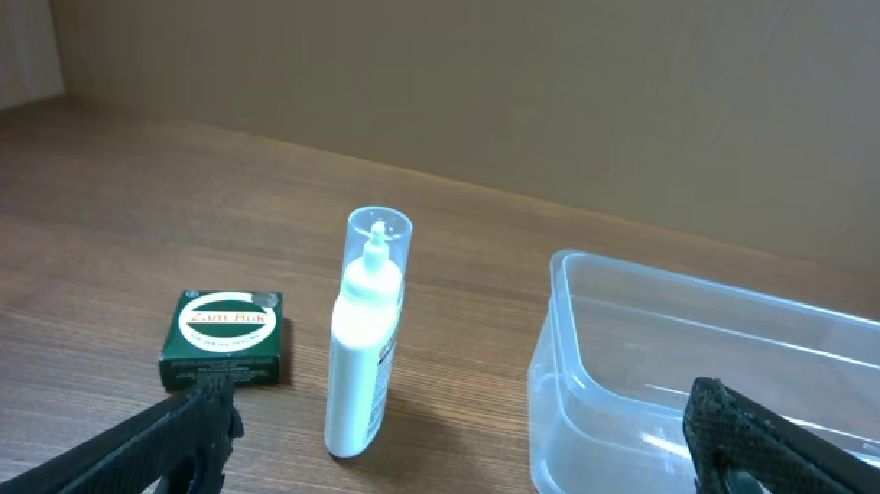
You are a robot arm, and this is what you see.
Does the left half of the photo contain more or less of the dark green box @ 221,340 than the right half? -> More.
Of the gripper's left or right sides in the wrist camera view, which one lacks the white bottle @ 361,351? -> Right.
